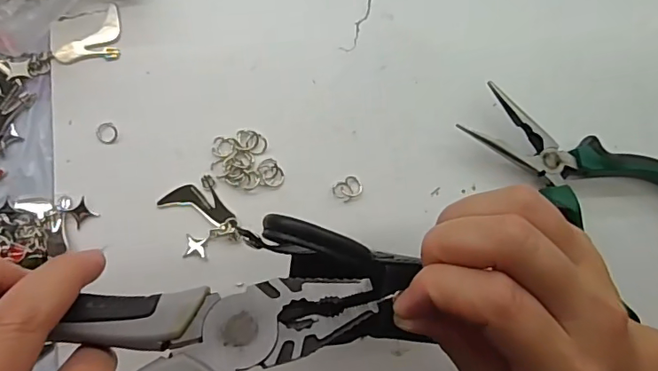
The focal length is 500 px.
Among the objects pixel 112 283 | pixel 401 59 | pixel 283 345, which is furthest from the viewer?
pixel 401 59

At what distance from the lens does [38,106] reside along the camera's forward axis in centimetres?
29.8

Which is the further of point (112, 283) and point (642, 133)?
point (642, 133)

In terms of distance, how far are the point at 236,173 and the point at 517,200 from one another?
172 mm

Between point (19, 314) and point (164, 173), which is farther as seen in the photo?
point (164, 173)

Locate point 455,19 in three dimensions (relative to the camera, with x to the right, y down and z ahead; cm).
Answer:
(8.1, -10.6, 32.1)

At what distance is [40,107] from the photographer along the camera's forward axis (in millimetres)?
297

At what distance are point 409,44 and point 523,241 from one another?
0.624ft

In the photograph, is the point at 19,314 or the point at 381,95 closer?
the point at 19,314

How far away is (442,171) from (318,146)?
0.077 metres

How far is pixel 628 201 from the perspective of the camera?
0.317 metres

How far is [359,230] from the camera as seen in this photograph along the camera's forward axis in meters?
0.297

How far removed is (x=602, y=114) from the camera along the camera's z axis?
319mm

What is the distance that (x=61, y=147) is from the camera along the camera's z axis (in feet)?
0.965

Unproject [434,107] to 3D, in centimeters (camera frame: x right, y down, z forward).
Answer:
(6.5, -4.8, 31.1)

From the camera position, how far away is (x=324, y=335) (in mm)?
182

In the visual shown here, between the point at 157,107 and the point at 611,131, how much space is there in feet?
0.930

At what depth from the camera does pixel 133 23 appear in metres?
0.307

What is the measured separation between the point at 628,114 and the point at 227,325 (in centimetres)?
28.6

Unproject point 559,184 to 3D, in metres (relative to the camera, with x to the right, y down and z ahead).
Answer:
(0.134, -0.001, 0.292)

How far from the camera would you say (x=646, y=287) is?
1.037 ft

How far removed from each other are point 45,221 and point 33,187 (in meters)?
0.025

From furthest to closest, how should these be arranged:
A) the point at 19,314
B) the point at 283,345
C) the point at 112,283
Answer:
the point at 112,283, the point at 283,345, the point at 19,314
